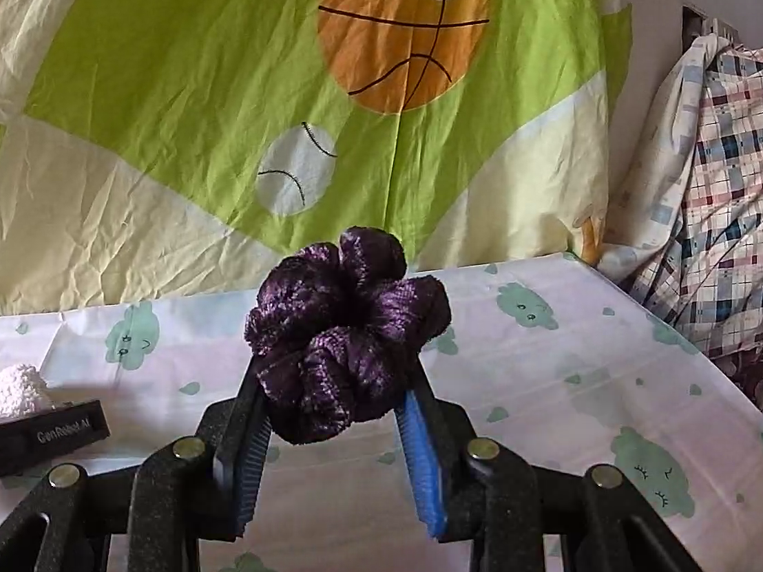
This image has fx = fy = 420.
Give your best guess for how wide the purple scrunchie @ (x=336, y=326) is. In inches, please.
2.1 in
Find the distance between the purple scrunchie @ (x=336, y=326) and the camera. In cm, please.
10.6 cm
